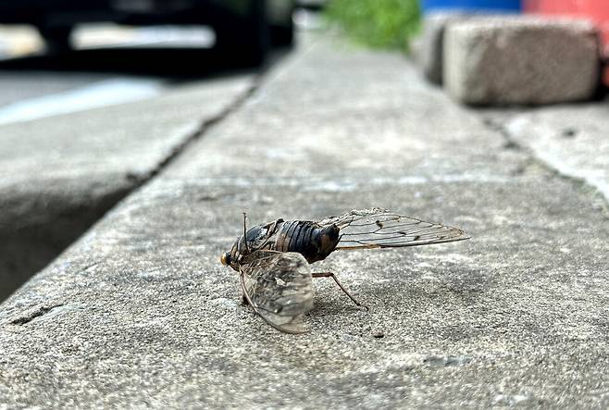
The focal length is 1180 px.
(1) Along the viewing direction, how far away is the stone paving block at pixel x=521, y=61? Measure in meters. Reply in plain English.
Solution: The range from the camera to the stone paving block at pixel x=521, y=61 is 1.46 m.
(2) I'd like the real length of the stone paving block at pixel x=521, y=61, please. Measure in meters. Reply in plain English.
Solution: At its longest, the stone paving block at pixel x=521, y=61 measures roughly 0.19 m.
